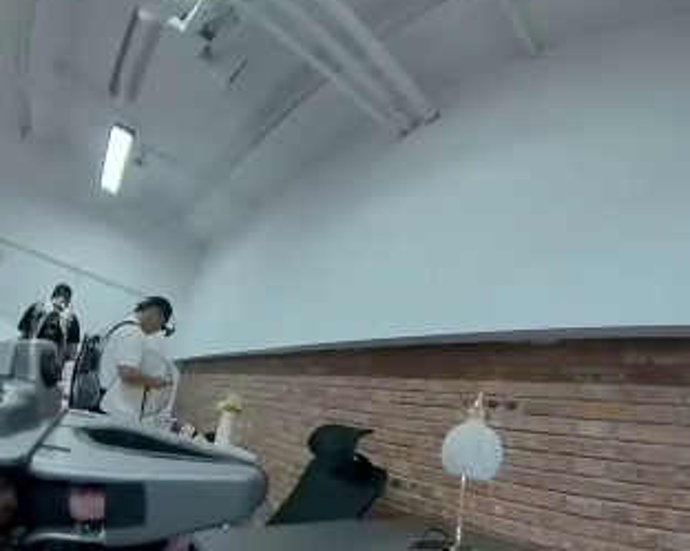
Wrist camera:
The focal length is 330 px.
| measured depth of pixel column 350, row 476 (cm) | 103.9 |
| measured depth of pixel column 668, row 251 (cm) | 66.4 |
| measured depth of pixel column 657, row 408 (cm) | 57.8 |
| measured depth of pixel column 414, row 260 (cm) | 144.3 |
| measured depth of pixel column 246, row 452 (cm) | 194.6 |
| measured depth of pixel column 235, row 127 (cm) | 316.3 |
